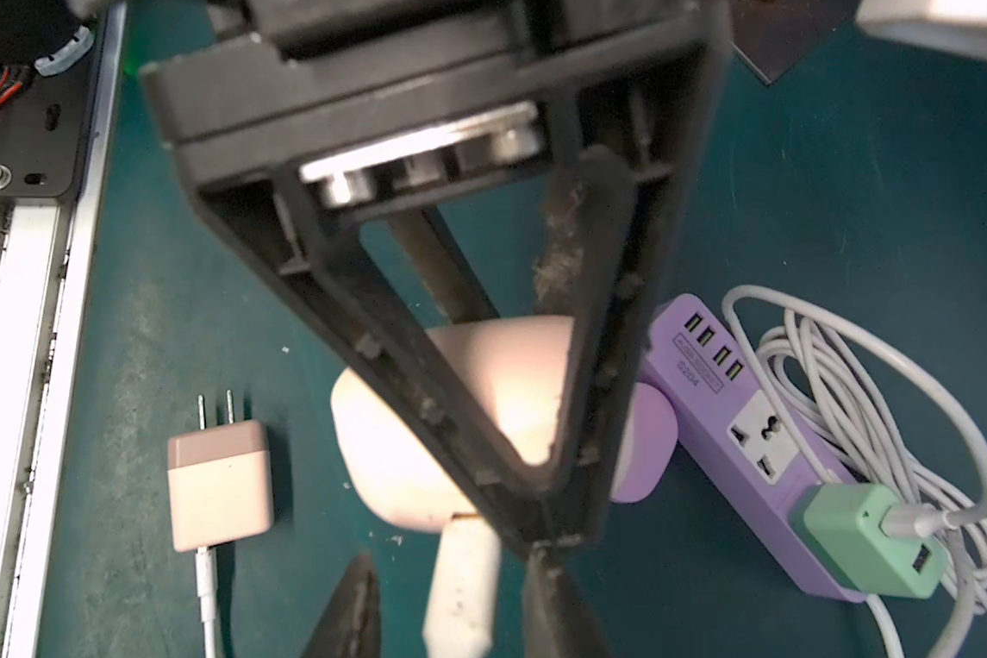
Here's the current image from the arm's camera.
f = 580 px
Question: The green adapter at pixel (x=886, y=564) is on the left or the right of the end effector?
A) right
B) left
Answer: A

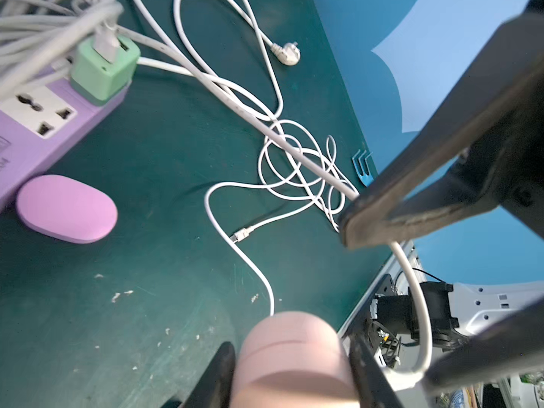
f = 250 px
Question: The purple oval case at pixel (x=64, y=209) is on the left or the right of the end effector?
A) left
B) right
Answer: A

